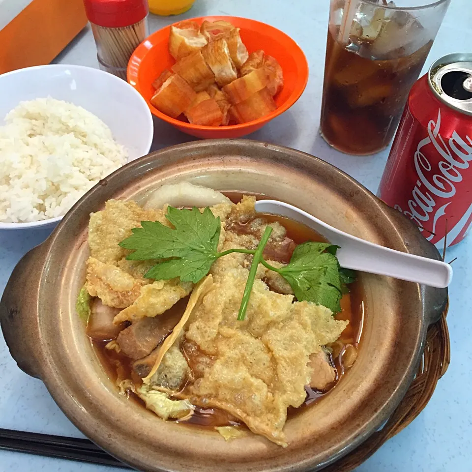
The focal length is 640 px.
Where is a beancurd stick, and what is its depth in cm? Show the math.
Position in the image: (182, 323)
Edge pixels: (144, 383), (210, 274)
Size in pixels = √((210 - 144)² + (383 - 274)²) = 127 px
Physical size ≈ 7.5 cm
Distance from the camera = focal length · physical size / size in pixels = 640 · 7.5 / 127 = 37.8 cm
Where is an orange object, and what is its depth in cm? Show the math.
Position in the image: (252, 43)
Edge pixels: (129, 75), (307, 69)
Size in pixels = √((307 - 129)² + (75 - 69)²) = 178 px
Physical size ≈ 15.2 cm
Distance from the camera = focal length · physical size / size in pixels = 640 · 15.2 / 178 = 54.7 cm
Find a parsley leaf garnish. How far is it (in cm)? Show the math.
Position in the image: (202, 251)
Edge pixels: (130, 236), (352, 281)
Size in pixels = √((352 - 130)² + (281 - 236)²) = 227 px
Physical size ≈ 13.8 cm
Distance from the camera = focal length · physical size / size in pixels = 640 · 13.8 / 227 = 38.9 cm
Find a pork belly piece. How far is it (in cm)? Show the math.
Position in the image: (149, 332)
Edge pixels: (121, 351), (185, 304)
Size in pixels = √((185 - 121)² + (351 - 304)²) = 79 px
Physical size ≈ 4.7 cm
Distance from the camera = focal length · physical size / size in pixels = 640 · 4.7 / 79 = 38.1 cm
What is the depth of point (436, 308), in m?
0.367
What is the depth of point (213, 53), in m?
0.517
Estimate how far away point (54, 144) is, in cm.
49.9
